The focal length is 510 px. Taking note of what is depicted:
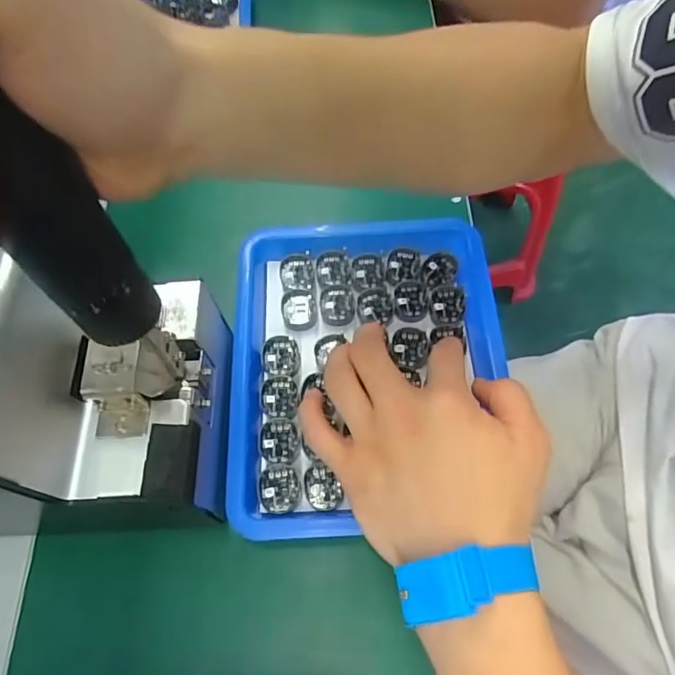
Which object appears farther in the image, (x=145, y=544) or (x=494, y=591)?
(x=145, y=544)

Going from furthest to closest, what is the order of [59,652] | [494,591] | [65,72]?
[59,652]
[494,591]
[65,72]

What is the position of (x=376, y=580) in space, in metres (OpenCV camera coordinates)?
(0.024, 0.144, 0.294)

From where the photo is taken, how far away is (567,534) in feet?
1.289

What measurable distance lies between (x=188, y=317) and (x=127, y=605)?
0.542ft

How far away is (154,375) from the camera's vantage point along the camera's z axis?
26.1cm

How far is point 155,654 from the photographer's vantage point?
0.275 metres

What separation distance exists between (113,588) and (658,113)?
0.377 metres

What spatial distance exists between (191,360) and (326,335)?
106 millimetres

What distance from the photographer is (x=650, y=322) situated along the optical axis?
1.411ft

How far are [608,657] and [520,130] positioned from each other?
14.55 inches

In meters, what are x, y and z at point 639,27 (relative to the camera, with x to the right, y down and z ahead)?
(0.143, -0.146, 0.245)

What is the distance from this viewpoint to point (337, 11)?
616 millimetres

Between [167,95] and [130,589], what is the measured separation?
260mm

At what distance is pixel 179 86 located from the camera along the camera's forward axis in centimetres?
15.8

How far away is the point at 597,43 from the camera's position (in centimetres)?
25.9

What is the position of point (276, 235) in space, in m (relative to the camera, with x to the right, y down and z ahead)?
(-0.044, -0.074, 0.379)

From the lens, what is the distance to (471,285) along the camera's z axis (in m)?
0.364

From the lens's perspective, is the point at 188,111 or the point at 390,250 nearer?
the point at 188,111

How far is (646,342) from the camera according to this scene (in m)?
0.413

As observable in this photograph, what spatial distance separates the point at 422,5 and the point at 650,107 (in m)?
0.434

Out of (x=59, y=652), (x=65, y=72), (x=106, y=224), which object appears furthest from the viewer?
(x=59, y=652)

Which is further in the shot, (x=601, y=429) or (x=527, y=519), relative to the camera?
(x=601, y=429)
